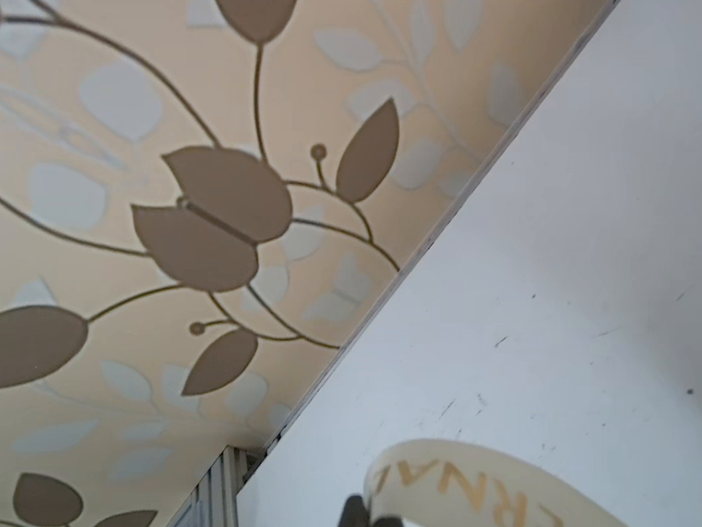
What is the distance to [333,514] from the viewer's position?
1.327 ft

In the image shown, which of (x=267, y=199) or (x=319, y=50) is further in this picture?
(x=267, y=199)

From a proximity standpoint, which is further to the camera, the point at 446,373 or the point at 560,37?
the point at 560,37

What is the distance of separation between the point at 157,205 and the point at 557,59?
1.498 feet

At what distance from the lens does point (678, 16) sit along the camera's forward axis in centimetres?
35.2

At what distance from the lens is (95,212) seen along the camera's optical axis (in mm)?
440

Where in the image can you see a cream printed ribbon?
(546, 518)

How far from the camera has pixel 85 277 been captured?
1.523 ft

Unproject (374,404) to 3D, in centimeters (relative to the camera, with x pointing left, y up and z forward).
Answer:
(-2.5, -12.6, 42.6)

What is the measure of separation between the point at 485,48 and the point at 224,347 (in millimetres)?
438

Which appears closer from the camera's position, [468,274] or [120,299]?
[468,274]

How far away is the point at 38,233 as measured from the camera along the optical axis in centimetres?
43.3

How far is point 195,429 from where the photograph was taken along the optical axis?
1.948 ft

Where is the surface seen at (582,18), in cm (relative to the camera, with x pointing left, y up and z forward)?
(-25.7, 25.4, 48.2)

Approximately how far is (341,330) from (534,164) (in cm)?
30.7

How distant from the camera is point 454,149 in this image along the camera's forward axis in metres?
0.514

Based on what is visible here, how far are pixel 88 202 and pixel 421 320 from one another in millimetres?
334

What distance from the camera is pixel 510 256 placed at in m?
0.377
